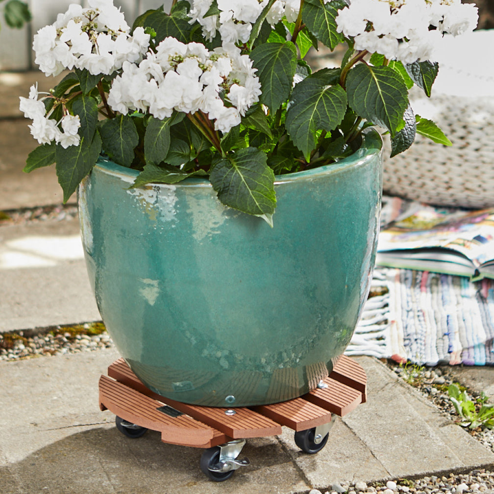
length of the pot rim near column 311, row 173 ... 0.4 meters.
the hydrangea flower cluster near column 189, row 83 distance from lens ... 1.3 meters.
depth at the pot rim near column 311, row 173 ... 1.4 meters.
